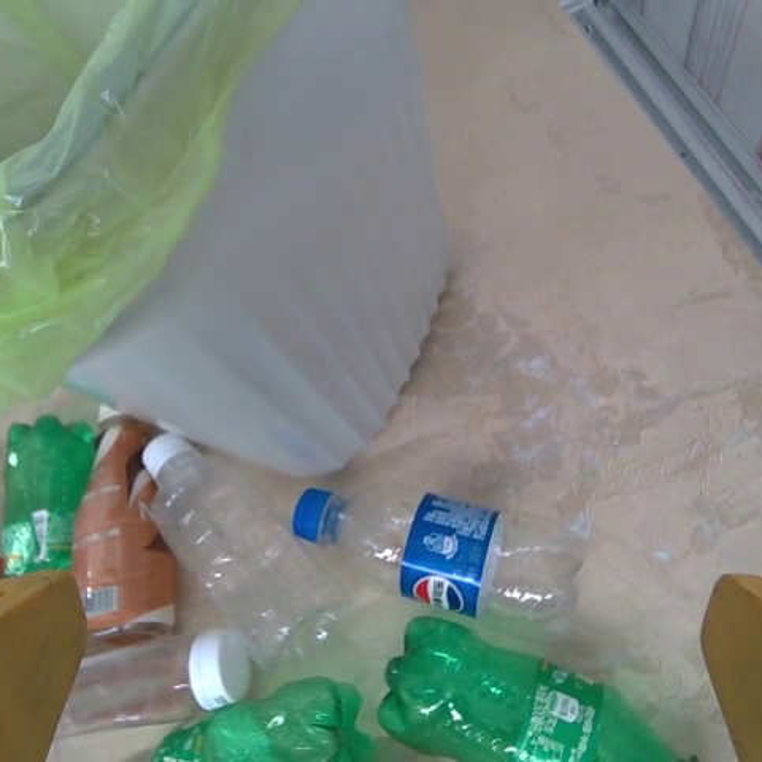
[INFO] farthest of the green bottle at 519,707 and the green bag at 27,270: green bottle
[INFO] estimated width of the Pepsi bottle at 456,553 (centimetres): 5
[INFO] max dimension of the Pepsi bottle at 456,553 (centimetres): 15
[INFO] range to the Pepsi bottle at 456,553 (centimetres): 31
